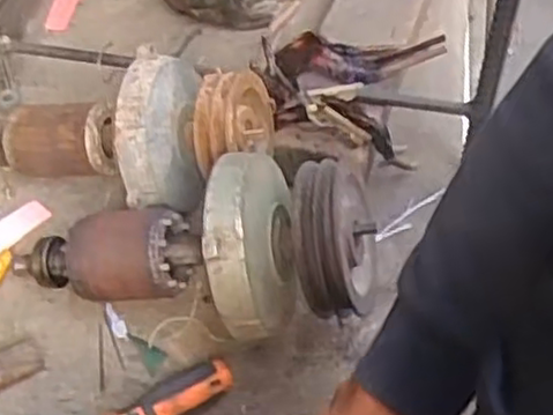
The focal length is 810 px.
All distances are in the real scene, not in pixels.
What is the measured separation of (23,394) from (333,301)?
0.270 metres

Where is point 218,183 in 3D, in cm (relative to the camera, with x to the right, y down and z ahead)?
(-4.3, -1.8, 60.0)

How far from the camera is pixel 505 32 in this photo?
70.5cm

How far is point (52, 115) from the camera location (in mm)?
769

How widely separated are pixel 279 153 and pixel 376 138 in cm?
9.1

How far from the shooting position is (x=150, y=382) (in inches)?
26.43

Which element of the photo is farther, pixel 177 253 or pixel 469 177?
pixel 177 253

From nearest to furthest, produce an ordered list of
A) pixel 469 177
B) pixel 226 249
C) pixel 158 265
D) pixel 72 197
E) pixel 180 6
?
pixel 469 177 → pixel 226 249 → pixel 158 265 → pixel 72 197 → pixel 180 6

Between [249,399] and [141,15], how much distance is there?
56.6 centimetres

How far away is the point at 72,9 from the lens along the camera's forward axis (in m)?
1.058

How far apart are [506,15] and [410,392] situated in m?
0.398

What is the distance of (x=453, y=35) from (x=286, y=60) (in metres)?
0.367

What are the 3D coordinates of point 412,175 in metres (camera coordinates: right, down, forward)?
(0.137, -0.033, 0.818)

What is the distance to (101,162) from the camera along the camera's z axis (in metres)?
0.756

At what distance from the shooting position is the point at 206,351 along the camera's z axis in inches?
26.53

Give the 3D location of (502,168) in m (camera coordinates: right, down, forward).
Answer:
(0.108, -0.019, 0.391)

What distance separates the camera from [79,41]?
3.280 ft

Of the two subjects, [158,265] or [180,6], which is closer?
[158,265]

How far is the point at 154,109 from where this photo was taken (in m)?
0.694

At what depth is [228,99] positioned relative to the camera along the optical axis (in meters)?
0.689

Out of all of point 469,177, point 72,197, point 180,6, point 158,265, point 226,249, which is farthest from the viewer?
point 180,6

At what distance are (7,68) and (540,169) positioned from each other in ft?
2.246
